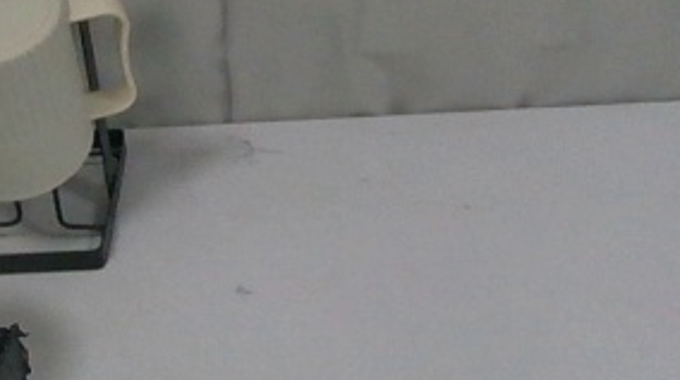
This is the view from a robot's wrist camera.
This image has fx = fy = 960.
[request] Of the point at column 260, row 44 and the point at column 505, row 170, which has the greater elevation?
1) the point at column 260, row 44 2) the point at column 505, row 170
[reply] 1) the point at column 260, row 44
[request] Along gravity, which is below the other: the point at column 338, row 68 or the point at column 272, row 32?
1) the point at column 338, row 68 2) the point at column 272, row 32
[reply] 1) the point at column 338, row 68
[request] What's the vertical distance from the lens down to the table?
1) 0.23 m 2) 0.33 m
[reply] 2) 0.33 m
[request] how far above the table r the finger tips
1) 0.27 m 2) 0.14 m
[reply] 1) 0.27 m
